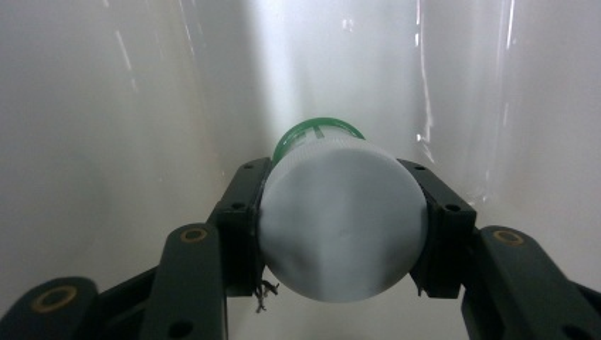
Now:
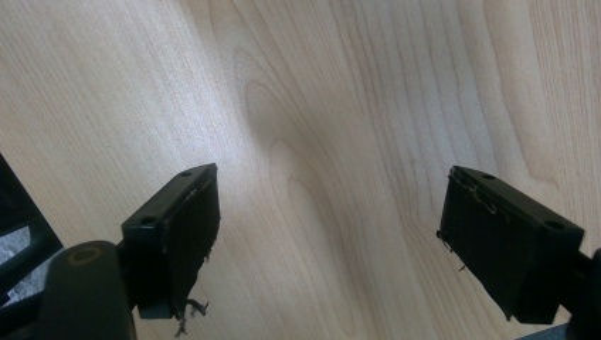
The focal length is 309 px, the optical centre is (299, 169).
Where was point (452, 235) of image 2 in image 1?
on the gripper
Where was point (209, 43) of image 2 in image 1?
[290, 294]
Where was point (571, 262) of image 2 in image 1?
on the gripper
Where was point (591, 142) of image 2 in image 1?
out of view
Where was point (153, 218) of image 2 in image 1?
on the gripper
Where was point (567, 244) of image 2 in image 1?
on the gripper
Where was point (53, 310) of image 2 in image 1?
on the gripper
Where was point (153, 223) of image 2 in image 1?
on the gripper
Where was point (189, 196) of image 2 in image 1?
on the gripper
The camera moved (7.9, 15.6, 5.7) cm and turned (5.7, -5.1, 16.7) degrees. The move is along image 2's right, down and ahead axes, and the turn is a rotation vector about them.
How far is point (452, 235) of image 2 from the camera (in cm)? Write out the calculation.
Same point in image 1: it moves with the camera, so can't triangulate
Depth ≈ 9.6 cm
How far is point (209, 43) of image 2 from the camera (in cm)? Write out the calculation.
Same point in image 1: (290, 294)
Lens distortion: small
Corrected for the turn = (290, 294) rotated by (-5.7, 5.1, -16.7) degrees = (360, 325)
Disparity in y = 325 - 43 = 282 px
Pixels from centre = 325 - 169 = 156 px
Depth = (focal length · move down - pixels from centre · move ahead) / disparity = (309 · 15.6 - 156 · 5.7) / 282 = (4820.4 - 889.2) / 282 = 3931.2 / 282 = 13.9 cm
